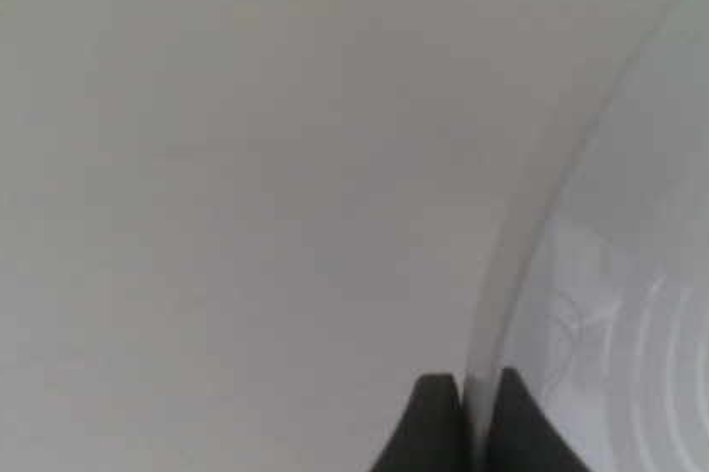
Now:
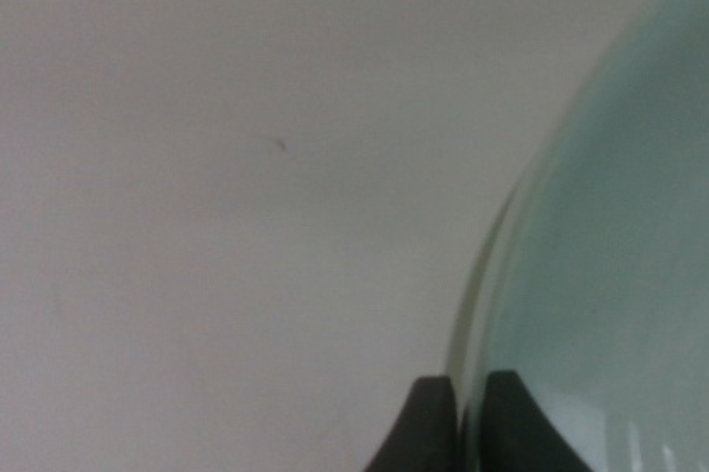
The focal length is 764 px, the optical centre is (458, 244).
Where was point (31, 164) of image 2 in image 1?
out of view
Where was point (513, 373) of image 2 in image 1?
on the gripper
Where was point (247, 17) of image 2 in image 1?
out of view
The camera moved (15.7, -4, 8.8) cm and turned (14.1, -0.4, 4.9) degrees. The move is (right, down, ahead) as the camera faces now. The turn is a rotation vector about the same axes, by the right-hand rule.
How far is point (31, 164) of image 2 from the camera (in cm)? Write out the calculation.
In image 1: out of view, so can't triangulate
Depth ≈ 14.7 cm
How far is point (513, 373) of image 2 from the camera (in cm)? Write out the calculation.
In image 1: it moves with the camera, so can't triangulate
Depth ≈ 11.6 cm
